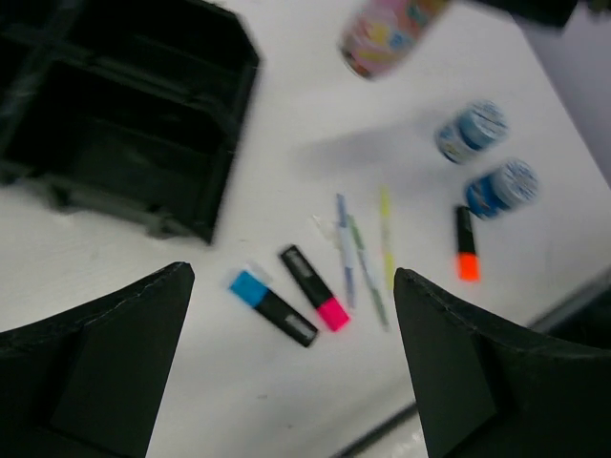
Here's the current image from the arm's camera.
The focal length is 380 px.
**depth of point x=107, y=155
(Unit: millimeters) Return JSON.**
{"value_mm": 381}

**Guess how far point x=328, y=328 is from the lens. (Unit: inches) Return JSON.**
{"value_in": 16.3}

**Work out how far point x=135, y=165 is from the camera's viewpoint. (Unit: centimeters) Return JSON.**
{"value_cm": 38.8}

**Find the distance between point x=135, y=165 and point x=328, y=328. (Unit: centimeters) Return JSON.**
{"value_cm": 27.0}

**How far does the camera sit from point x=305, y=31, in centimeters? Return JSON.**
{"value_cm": 52.6}

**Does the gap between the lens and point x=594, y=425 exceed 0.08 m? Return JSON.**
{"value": false}

